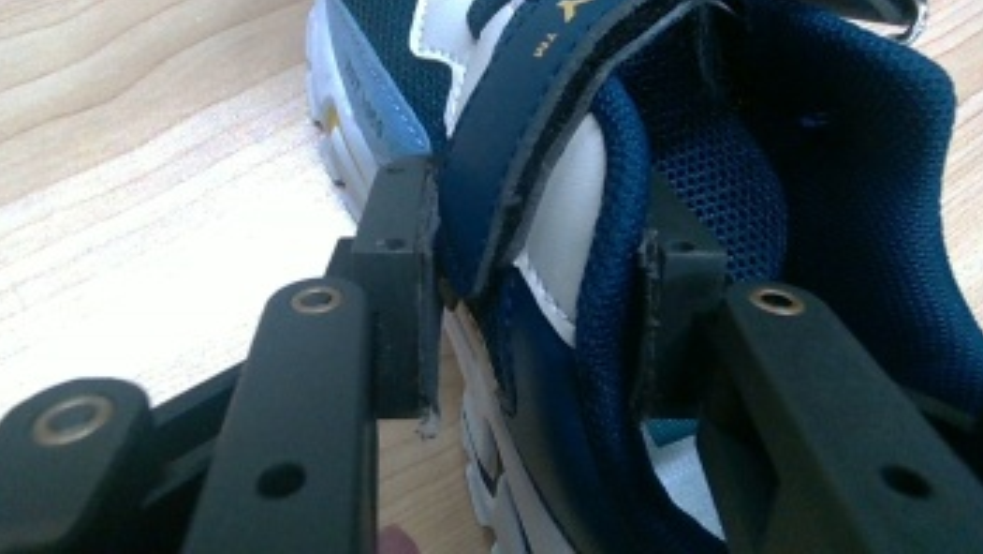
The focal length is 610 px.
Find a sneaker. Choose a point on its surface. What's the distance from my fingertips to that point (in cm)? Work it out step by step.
Where the fingertips would meet: at (529, 251), depth ≈ 11.2 cm
Sneaker: at (577, 54), depth ≈ 7.0 cm
Forward = object depth − fingertip depth = 7.0 − 11.2 = -4.2 cm
Right of the fingertips ≈ 0.1 cm
Down from the fingertips ≈ -2.5 cm
Straight-line distance = √(forward² + right² + down²) = √((-4.2)² + 0.1² + (-2.5)²) = 4.9 cm
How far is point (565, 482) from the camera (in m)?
0.078
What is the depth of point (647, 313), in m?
0.073
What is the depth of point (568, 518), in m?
0.080
